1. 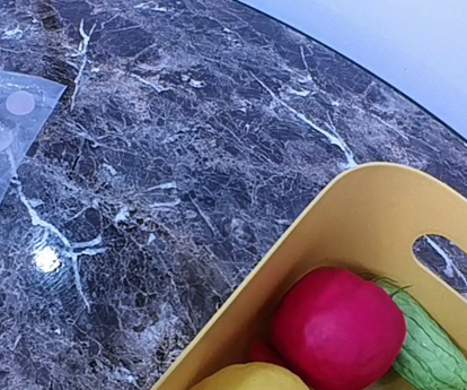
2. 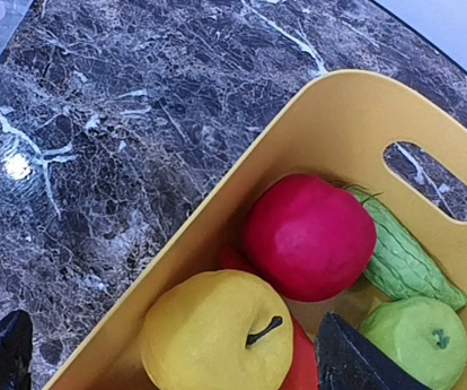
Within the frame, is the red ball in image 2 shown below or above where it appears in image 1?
above
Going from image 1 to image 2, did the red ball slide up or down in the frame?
up
